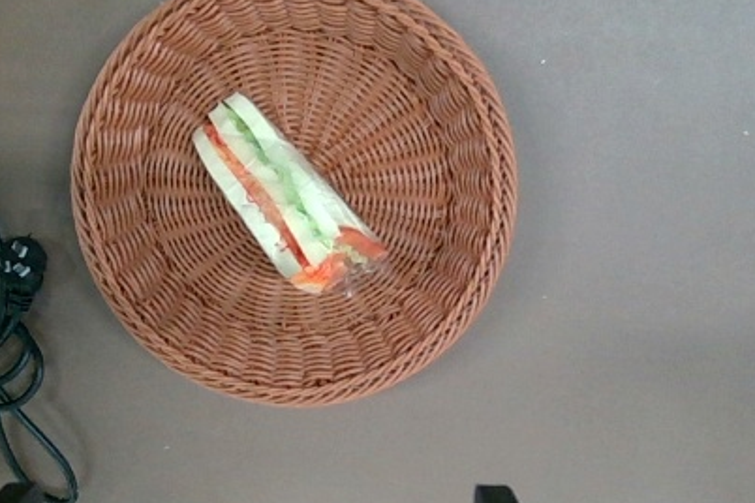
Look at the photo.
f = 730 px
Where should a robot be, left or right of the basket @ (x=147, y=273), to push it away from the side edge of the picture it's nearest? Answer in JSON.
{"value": "left"}
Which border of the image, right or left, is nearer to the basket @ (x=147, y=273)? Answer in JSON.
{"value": "left"}
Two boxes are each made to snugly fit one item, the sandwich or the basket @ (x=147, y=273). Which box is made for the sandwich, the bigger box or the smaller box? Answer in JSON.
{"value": "the smaller box"}
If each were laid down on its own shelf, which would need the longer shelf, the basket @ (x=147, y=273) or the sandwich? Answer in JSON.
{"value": "the basket"}
